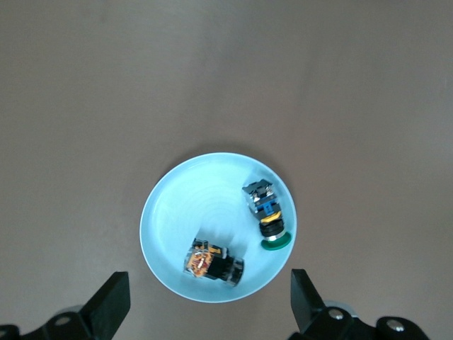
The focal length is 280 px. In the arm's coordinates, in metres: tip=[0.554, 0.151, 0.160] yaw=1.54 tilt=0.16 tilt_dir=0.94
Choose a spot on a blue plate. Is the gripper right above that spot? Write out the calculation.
Blue plate: at (197, 201)
Where the gripper would land: (201, 200)
Offset right in the picture ≈ -0.004 m
Offset up in the picture ≈ 0.000 m
Picture right, in the arm's axes = (cos(yaw), sin(yaw)) = (cos(1.54), sin(1.54)) = (0.031, 1.000)
Picture up, in the arm's axes = (-sin(yaw), cos(yaw)) = (-1.000, 0.031)
Move = offset right * picture right + offset up * picture up = -0.004 * (0.031, 1.000) + 0.000 * (-1.000, 0.031) = (0.000, -0.004) m
New position = tip + move = (0.554, 0.151) + (0.000, -0.004) = (0.554, 0.147) m
Length of the move = sqrt(0.000^2 + (-0.004)^2) = 0.004 m
Lined up (within 0.02 m)? 0.004 < 0.02, so yes
